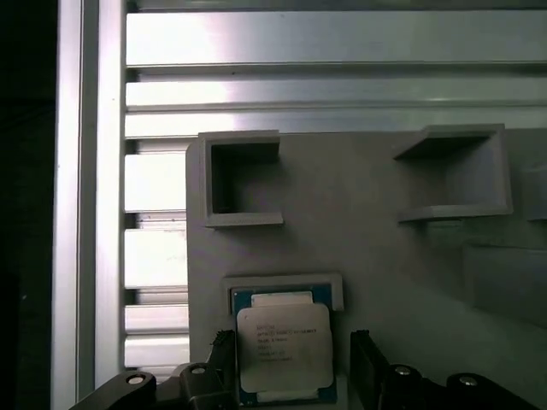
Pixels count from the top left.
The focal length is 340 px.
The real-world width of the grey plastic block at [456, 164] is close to 5 centimeters.
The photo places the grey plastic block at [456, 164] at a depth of 16 centimeters.
